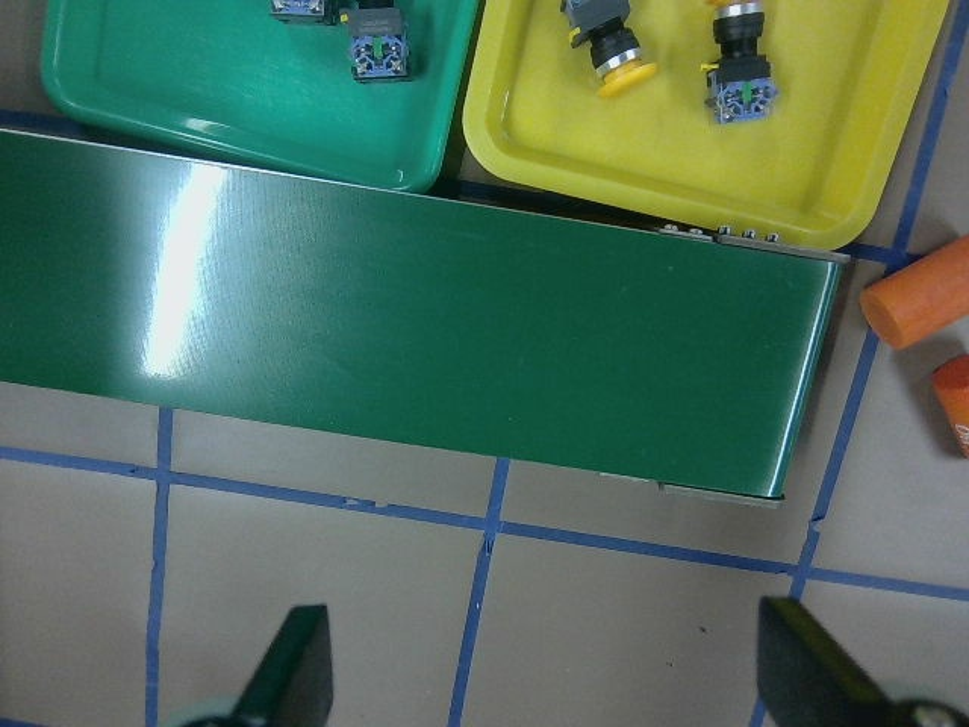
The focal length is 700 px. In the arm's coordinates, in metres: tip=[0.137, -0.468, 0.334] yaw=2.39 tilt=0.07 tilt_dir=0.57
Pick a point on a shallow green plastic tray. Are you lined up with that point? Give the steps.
Shallow green plastic tray: at (217, 79)
Spot straight below the gripper: (515, 382)
Error right in the image ≈ -0.185 m
Error up in the image ≈ 0.191 m
Image right, in the arm's axes = (cos(yaw), sin(yaw)) = (cos(2.39), sin(2.39)) = (-0.731, 0.683)
Image up, in the arm's axes = (-sin(yaw), cos(yaw)) = (-0.683, -0.731)
Move = error right × image right + error up × image up = -0.185 × (-0.731, 0.683) + 0.191 × (-0.683, -0.731) = (0.005, -0.266) m
Goal = tip + move = (0.137, -0.468) + (0.005, -0.266) = (0.142, -0.734) m
Length of the move = √(0.005² + (-0.266)²) = 0.266 m
Lined up (within 0.02 m)? 0.266 ≥ 0.02, so no
